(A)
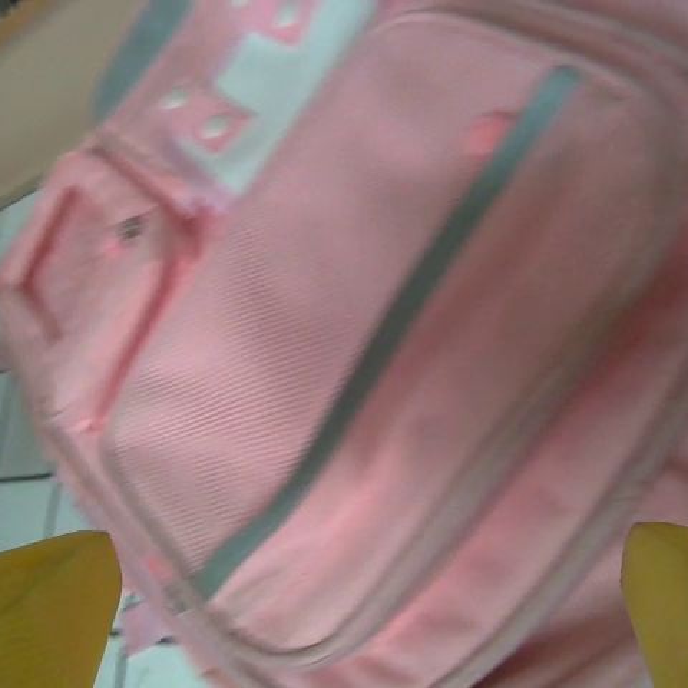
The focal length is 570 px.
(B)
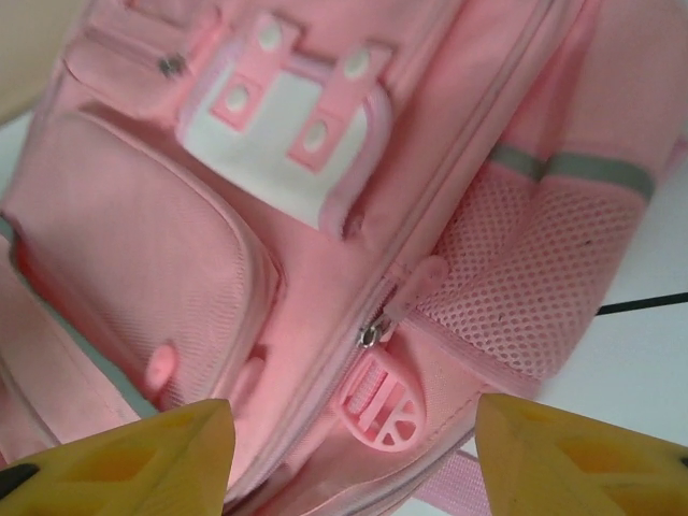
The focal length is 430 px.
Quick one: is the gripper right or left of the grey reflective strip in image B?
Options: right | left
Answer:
left
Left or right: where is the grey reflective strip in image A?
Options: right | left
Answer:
right
